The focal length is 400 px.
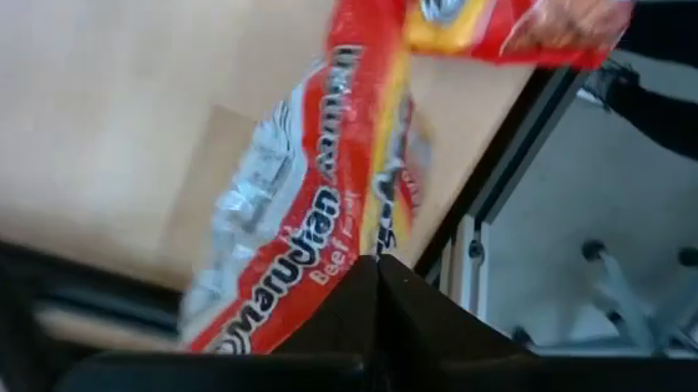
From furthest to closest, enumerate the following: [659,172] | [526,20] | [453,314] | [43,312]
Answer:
[659,172] > [43,312] > [526,20] > [453,314]

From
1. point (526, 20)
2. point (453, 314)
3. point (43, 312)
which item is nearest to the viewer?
point (453, 314)

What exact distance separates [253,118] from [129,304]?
121 mm

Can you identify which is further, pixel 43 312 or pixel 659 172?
pixel 659 172

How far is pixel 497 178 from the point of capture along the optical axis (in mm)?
240

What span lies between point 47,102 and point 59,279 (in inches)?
3.50

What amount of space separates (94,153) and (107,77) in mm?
38

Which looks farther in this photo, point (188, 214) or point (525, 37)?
point (188, 214)

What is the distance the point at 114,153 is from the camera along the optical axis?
192 mm

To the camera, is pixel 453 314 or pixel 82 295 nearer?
pixel 453 314

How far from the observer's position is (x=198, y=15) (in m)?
0.176

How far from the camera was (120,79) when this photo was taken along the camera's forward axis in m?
0.180

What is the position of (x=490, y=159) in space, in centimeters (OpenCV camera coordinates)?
(8.1, -2.1, 23.6)

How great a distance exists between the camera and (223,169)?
205 millimetres

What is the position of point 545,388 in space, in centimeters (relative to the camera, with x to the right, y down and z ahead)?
(1.7, 1.7, 3.6)

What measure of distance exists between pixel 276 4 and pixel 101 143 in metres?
0.106

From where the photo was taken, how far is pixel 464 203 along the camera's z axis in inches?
9.63

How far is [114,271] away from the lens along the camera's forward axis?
21.6 cm

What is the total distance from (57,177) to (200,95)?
82mm

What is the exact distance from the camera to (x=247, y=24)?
0.181m

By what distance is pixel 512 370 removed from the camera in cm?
3.8

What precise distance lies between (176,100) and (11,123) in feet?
0.246

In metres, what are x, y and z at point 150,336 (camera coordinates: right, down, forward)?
(-0.112, 0.079, 0.221)
